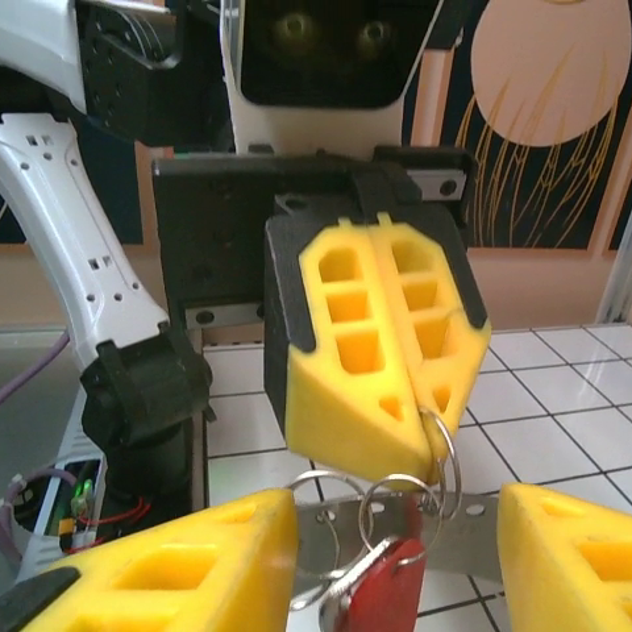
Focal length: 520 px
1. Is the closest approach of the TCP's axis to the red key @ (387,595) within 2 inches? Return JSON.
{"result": true}
